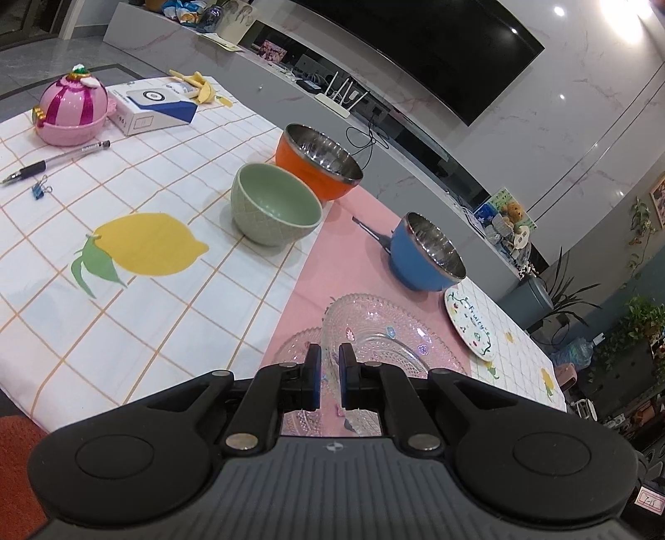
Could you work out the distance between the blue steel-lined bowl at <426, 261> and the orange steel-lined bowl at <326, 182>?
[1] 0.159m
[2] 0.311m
[1] 0.159m
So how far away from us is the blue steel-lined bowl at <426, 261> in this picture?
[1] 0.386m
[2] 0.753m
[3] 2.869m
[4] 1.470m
[1] 0.386m
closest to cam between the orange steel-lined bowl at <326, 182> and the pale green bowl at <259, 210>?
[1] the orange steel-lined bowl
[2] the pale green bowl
[2] the pale green bowl
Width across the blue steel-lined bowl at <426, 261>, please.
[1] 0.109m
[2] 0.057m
[1] 0.109m
